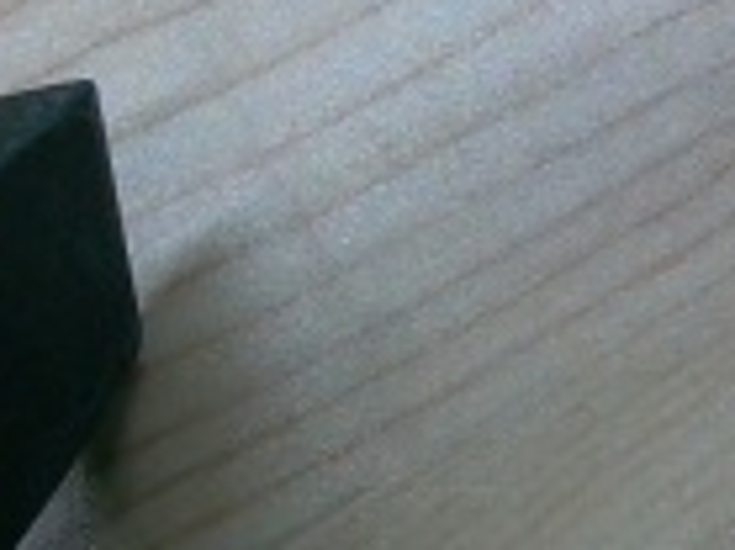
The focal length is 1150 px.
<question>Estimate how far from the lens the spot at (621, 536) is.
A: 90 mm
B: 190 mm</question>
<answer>A: 90 mm</answer>
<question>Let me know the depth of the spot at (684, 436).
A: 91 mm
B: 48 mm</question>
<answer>A: 91 mm</answer>
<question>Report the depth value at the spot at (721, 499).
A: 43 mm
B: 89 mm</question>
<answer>B: 89 mm</answer>
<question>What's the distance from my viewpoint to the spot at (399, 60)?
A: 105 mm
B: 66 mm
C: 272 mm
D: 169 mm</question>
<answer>A: 105 mm</answer>
